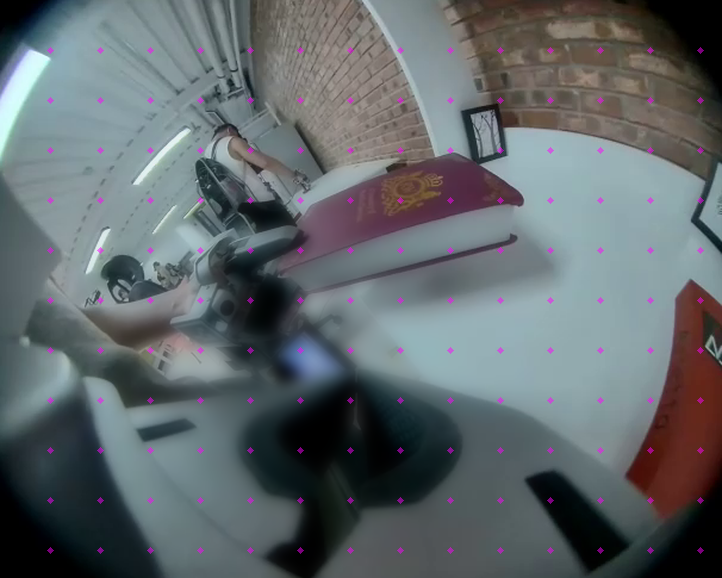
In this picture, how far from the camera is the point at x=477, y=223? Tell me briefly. Looks like 125mm.
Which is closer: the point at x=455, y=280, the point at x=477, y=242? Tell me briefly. Going with the point at x=477, y=242.
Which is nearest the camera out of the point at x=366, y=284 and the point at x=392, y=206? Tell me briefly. Closer: the point at x=392, y=206
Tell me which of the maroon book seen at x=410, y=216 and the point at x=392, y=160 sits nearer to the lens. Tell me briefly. The maroon book seen at x=410, y=216 is the nearer one.
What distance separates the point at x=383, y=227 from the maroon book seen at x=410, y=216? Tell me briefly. Somewhere around 25mm.
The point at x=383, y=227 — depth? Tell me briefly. Estimated at 145mm.
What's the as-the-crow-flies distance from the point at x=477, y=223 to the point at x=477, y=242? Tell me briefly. Close to 19mm.
